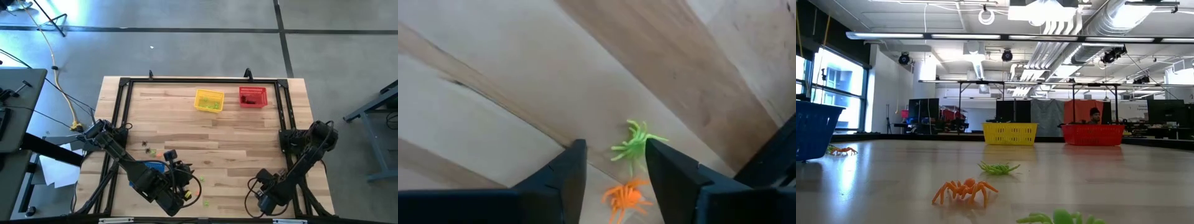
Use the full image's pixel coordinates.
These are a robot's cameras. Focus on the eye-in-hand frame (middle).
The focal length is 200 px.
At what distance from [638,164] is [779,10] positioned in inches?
4.68

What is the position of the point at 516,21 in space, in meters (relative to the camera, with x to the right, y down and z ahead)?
(-0.035, -0.037, 0.083)

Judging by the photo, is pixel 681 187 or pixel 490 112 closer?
pixel 681 187

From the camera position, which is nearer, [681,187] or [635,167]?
[681,187]

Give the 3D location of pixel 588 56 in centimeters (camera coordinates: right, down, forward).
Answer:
(-0.6, -2.6, 9.5)

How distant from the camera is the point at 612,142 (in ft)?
0.37

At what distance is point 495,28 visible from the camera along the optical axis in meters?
0.08

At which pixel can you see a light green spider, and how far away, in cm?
[636,144], 11.7 cm

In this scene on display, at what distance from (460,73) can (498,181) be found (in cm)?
5.5

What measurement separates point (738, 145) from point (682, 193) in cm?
9.7

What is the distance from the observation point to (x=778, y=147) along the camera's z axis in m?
0.13

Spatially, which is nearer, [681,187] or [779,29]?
[681,187]

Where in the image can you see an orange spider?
[625,196]

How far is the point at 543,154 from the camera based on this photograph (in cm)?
10.4

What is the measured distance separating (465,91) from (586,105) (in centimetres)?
5.4

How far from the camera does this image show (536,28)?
0.280 feet

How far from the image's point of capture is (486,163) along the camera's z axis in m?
0.10

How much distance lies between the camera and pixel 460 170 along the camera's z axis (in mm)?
96

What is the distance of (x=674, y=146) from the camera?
12.5 cm
